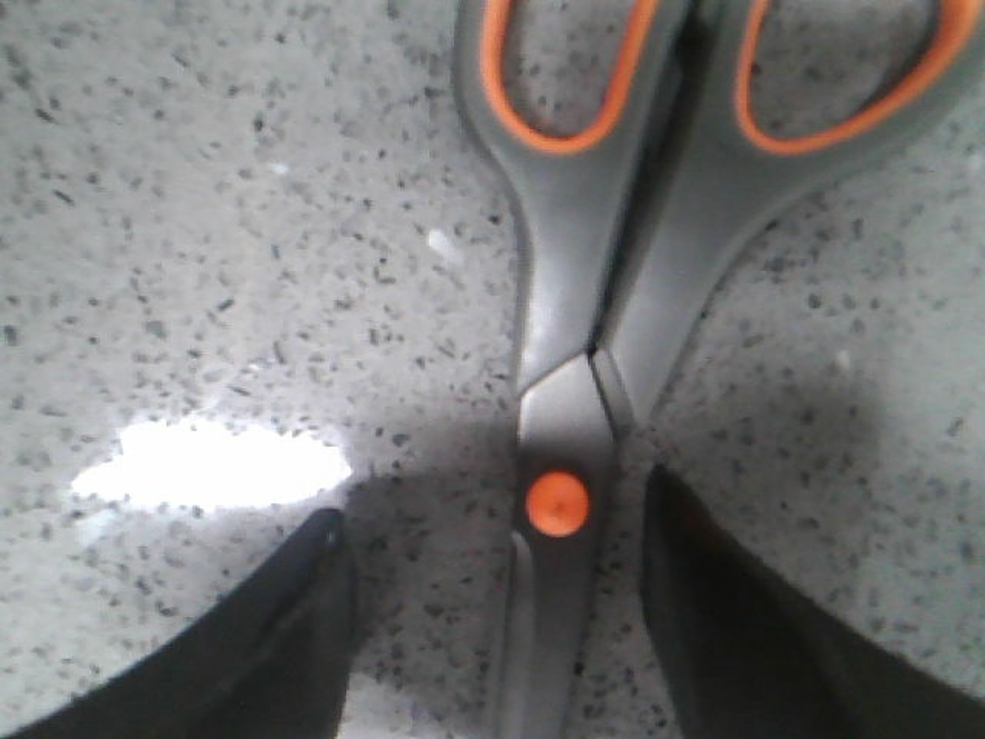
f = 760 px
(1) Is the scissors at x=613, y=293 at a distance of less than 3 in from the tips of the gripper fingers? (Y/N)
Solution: Y
